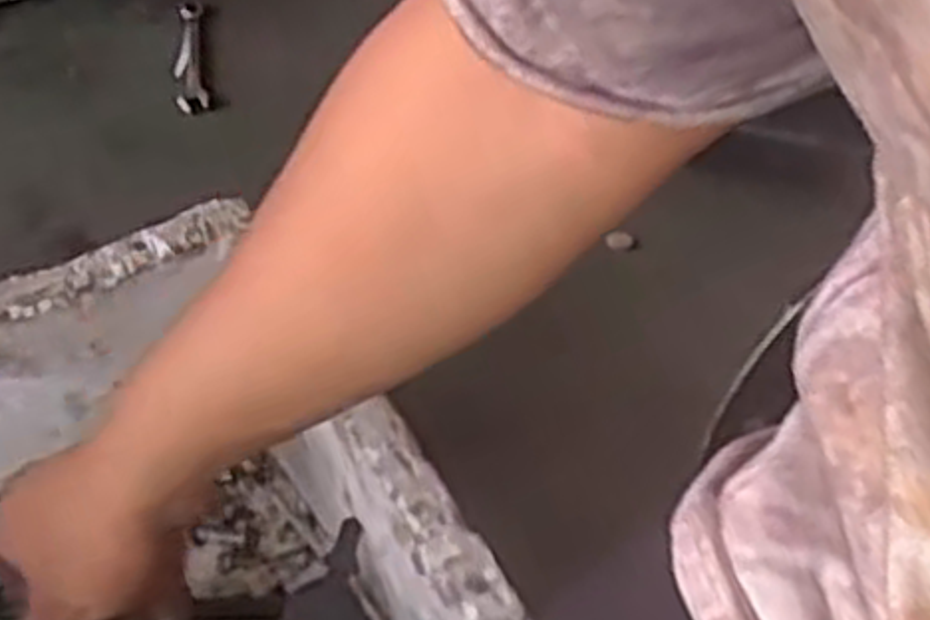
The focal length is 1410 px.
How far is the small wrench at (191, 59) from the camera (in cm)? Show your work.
Edges: (186, 1), (197, 117)
Physical span across the view ≈ 8.7 cm
Span in pixels = √((197 - 186)² + (117 - 1)²) = 117 px
Distance = focal length · physical span / span in pixels = 1410 · 8.7 / 117 = 104.8 cm
